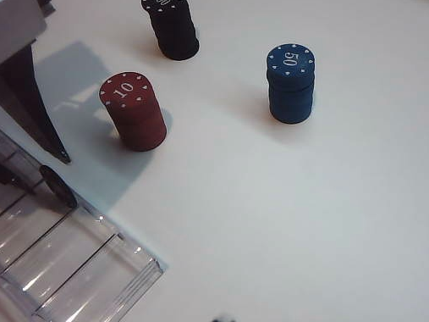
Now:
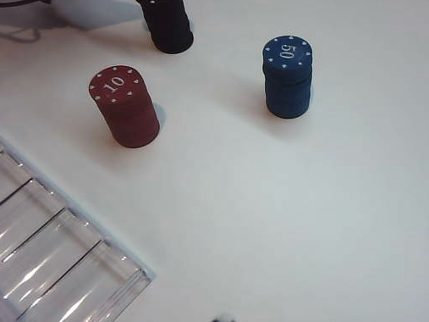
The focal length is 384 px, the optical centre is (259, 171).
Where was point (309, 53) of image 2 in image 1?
[311, 61]
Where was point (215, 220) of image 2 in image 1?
[222, 217]
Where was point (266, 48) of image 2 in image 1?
[270, 56]
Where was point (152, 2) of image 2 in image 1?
[160, 10]
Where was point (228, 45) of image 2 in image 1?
[232, 52]
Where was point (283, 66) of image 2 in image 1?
[287, 73]
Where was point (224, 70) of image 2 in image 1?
[229, 76]
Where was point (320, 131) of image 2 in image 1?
[320, 134]
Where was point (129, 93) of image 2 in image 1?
[138, 99]
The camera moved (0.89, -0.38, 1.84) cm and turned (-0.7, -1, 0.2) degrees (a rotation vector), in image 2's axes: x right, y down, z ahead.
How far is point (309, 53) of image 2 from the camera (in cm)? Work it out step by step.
Match in image 1: (311, 61)
Lens distortion: small
Corrected for the turn = (311, 61) rotated by (0.7, 1, -0.2) degrees = (318, 55)
Parallax in x = 318 − 309 = 9 px, too small to triangulate
Depth ≈ 29.8 cm
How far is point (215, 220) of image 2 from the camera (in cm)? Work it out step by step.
Match in image 1: (222, 217)
Lens distortion: small
Corrected for the turn = (222, 217) rotated by (0.7, 1, -0.2) degrees = (229, 212)
Parallax in x = 229 − 215 = 14 px
Pixels from centre = 229 − 259 = -30 px
Depth = (focal length × move right − pixels from centre × move ahead) / parallax = (384 × 0.89 − (-30) × 1.84) / 14 = (341.76 − (-55.2)) / 14 = 396.96 / 14 = 28.4 cm
